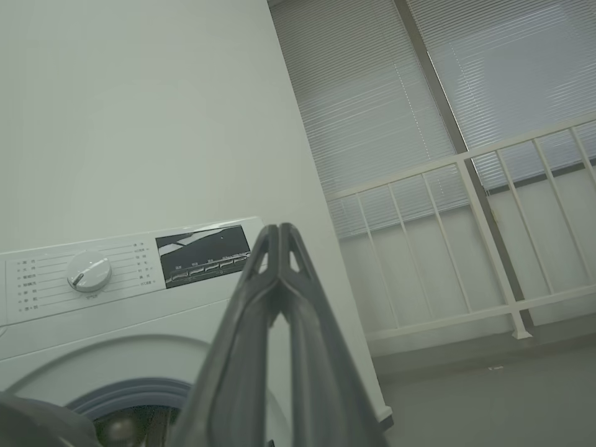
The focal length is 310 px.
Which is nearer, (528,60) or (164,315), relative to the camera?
(164,315)

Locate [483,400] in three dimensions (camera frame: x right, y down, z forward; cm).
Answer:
(71.7, 68.6, 120.3)

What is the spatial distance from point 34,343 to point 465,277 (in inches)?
68.04

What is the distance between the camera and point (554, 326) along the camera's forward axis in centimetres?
153.9

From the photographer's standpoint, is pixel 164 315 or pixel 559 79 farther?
pixel 559 79

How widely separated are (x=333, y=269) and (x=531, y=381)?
2.872 ft

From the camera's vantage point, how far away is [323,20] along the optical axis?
65.32 inches

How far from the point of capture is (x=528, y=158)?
4.877ft

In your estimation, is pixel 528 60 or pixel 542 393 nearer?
pixel 542 393

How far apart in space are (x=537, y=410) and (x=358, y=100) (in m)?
1.518

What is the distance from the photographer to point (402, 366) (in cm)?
169.1

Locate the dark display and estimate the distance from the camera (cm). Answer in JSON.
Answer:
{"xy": [203, 253], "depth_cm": 50.3}

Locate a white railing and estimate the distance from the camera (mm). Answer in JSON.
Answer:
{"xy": [508, 185], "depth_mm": 1519}

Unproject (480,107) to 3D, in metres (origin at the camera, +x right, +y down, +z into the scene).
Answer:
(0.897, -0.570, 1.504)

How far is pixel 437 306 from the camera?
1.659 m

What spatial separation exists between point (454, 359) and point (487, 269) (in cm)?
48.5

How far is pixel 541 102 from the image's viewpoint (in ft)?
4.708

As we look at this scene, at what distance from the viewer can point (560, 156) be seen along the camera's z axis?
1.447 metres

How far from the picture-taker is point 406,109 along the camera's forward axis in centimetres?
159.6
